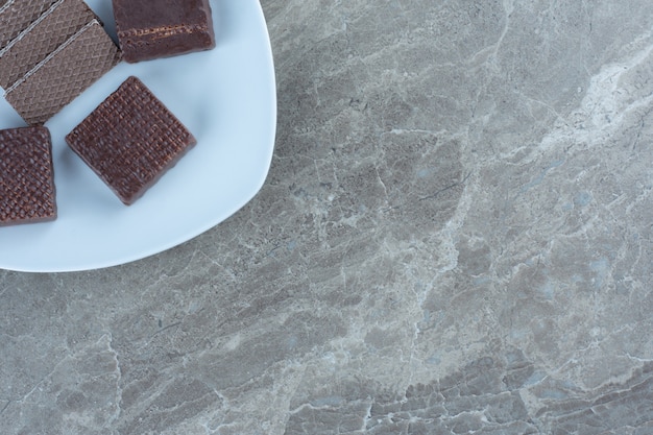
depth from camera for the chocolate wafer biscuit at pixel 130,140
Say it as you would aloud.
Forty-two centimetres.
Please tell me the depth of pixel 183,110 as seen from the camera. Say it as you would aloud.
Forty-three centimetres.
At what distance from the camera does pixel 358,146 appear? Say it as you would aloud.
Forty-five centimetres.
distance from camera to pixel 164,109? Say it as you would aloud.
Forty-two centimetres.
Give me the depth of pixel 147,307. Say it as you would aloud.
Forty-five centimetres.
